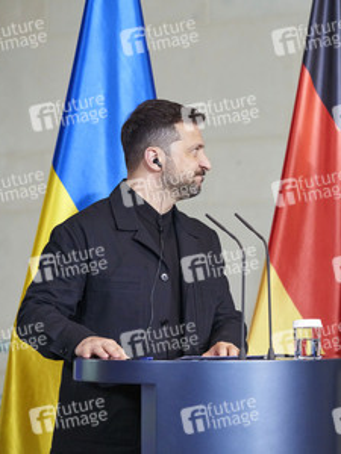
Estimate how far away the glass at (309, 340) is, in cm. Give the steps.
Edges: (307, 319), (307, 357)
Actual size ≈ 9.6 cm
Size in pixels = 357 − 319 = 38 px
Focal length ≈ 1970 px
Distance = focal length × actual size / size in pixels = 1970 × 9.6 / 38 = 497.7 cm
